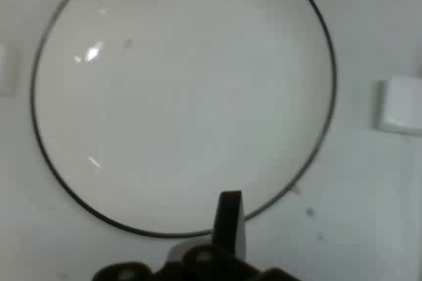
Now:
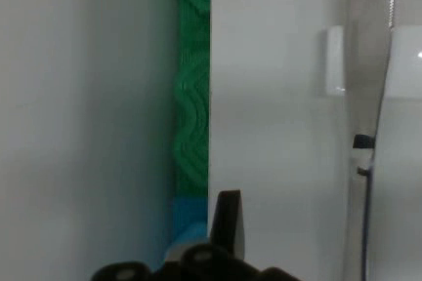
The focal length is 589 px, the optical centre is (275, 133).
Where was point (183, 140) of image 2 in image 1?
out of view
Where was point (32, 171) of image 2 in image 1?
out of view
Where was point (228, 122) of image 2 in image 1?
out of view
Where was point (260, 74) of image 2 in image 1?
out of view
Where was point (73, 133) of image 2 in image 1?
out of view
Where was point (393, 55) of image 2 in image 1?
out of view
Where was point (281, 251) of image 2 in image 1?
out of view
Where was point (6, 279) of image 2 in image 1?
out of view
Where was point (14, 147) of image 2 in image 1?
out of view
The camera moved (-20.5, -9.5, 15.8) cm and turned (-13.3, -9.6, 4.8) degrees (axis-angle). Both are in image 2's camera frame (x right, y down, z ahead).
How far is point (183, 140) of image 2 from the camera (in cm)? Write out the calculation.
In image 1: out of view, so can't triangulate
Depth ≈ 55.1 cm
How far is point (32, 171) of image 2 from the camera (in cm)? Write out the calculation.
In image 1: out of view, so can't triangulate
Depth ≈ 40.4 cm
